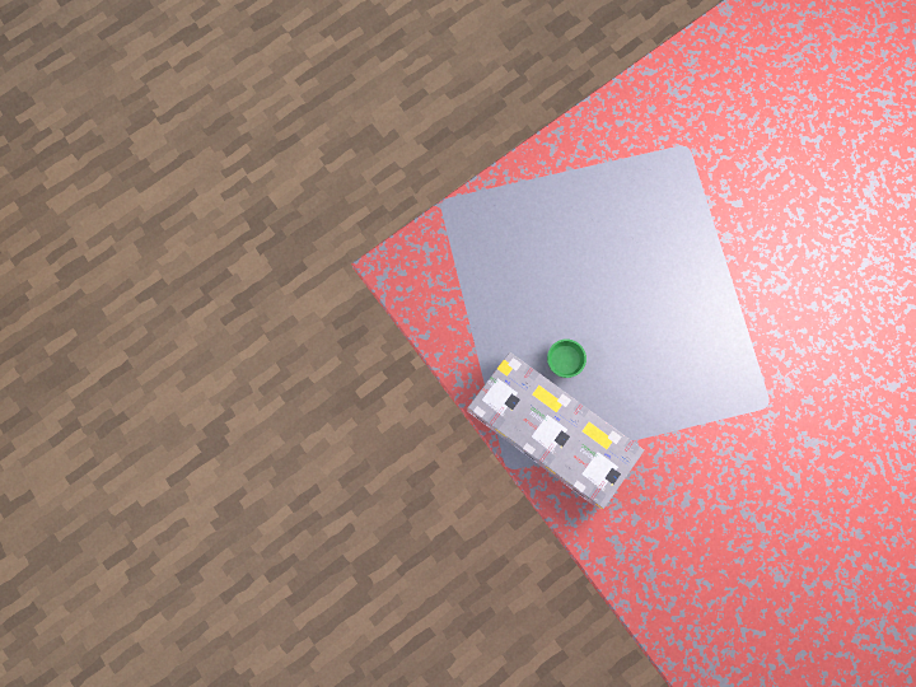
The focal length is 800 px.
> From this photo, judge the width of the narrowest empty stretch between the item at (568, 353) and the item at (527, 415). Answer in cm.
1.8
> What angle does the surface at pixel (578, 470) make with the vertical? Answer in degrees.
90
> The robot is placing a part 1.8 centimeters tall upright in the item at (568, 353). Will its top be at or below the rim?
no
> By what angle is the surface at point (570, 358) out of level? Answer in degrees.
0
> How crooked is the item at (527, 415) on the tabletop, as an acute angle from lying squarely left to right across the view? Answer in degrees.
37
